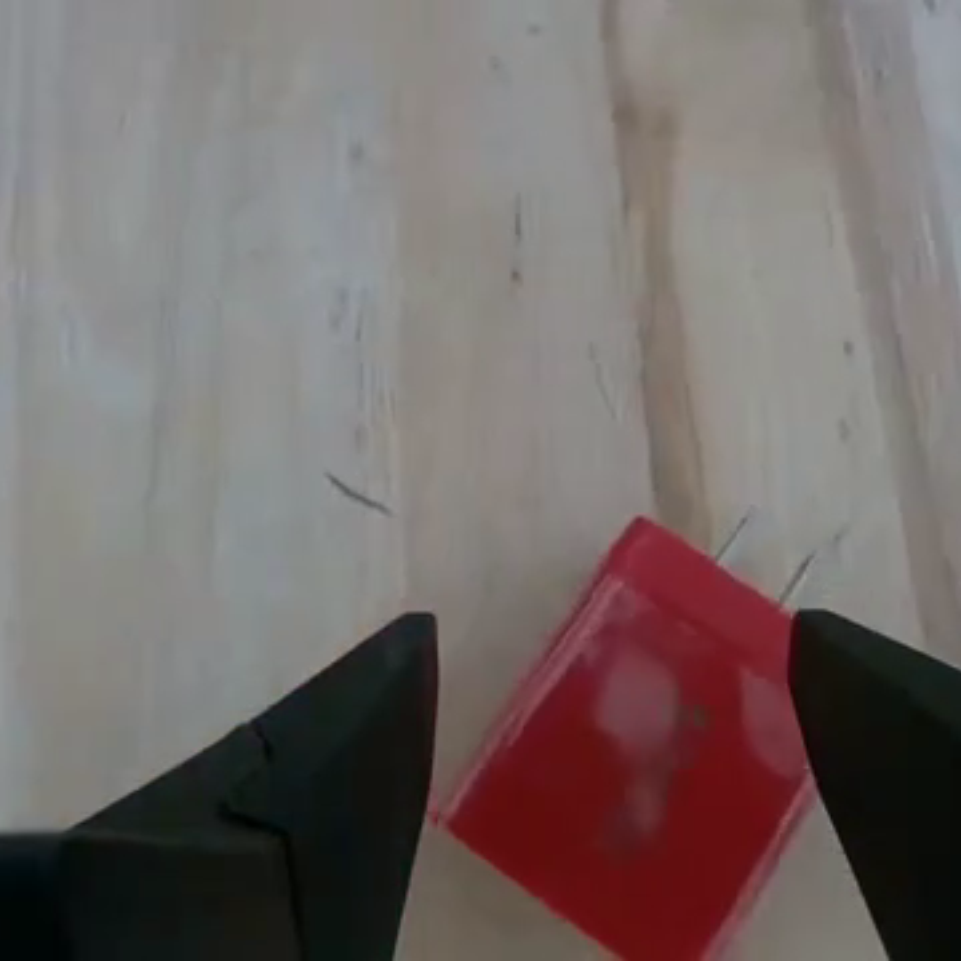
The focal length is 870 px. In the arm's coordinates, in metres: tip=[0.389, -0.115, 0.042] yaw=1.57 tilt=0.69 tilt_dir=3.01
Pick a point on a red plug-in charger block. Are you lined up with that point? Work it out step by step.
Red plug-in charger block: pixel (644, 748)
Going straight down, the gripper lands at: (587, 661)
Gap right in the image ≈ 0.008 m
Gap up in the image ≈ -0.012 m
Image right, in the arm's axes = (cos(yaw), sin(yaw)) = (cos(1.57), sin(1.57)) = (0.001, 1.000)
Image up, in the arm's axes = (-sin(yaw), cos(yaw)) = (-1.000, 0.001)
Move = gap right · image right + gap up · image up = 0.008 · (0.001, 1.000) + (-0.012) · (-1.000, 0.001) = (0.012, 0.008) m
Target = tip + move = (0.389, -0.115) + (0.012, 0.008) = (0.401, -0.107) m
Length of the move = √(0.012² + 0.008²) = 0.014 m
Lined up (within 0.02 m)? 0.014 < 0.02, so yes
